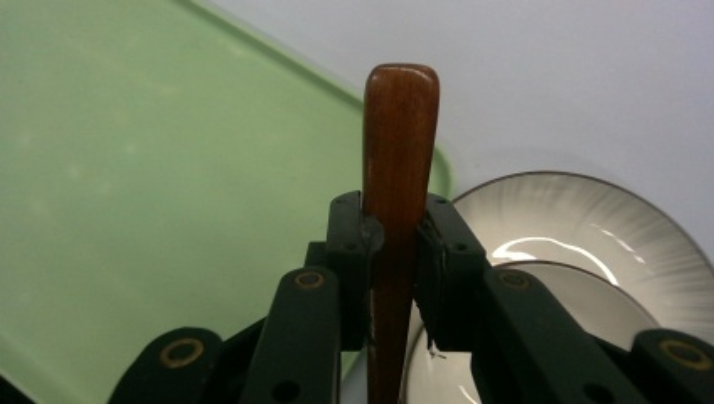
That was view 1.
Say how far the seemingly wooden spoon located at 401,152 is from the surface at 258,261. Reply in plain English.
I get 0.176 m.
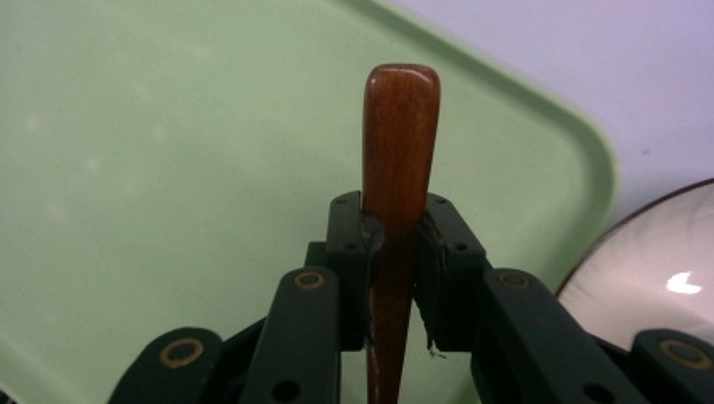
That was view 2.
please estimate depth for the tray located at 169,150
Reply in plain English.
Maybe 0.191 m.
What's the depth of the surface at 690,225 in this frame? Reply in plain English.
Estimated at 0.143 m.
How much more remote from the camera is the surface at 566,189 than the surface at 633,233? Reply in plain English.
Estimated 0.024 m.
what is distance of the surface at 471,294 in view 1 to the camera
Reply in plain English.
Around 0.077 m.
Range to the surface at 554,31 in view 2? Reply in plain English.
It's roughly 0.168 m from the lens.
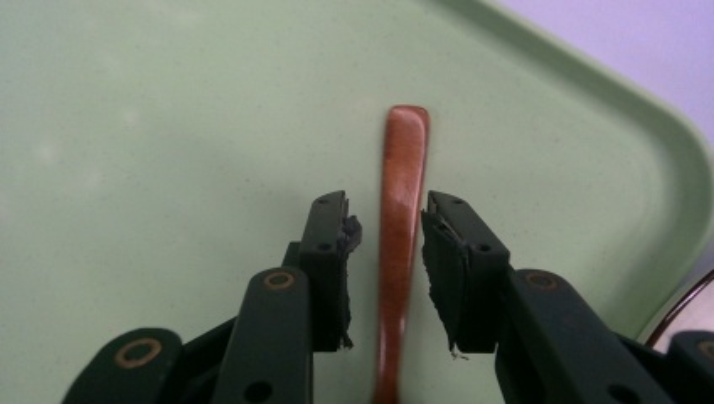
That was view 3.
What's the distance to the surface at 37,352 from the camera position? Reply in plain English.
Around 0.157 m.
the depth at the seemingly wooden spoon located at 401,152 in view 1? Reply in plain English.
0.083 m from the camera.
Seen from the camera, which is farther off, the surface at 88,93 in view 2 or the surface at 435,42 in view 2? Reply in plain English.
The surface at 88,93 in view 2, I'd say.
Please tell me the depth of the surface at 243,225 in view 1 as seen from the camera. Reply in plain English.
I'd say 0.239 m.
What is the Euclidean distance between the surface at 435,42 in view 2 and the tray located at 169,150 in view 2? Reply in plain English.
Approximately 0.144 m.
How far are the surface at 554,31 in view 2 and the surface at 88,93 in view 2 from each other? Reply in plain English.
Roughly 0.241 m in a straight line.
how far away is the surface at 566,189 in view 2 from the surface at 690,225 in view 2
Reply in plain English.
roughly 0.045 m
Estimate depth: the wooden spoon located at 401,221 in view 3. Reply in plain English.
I'd say 0.138 m.
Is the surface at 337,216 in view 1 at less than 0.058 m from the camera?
No
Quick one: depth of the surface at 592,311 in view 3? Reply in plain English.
0.062 m, roughly.
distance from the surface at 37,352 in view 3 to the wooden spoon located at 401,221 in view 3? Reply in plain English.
~0.166 m
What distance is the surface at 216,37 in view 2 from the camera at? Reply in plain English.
I'd say 0.188 m.
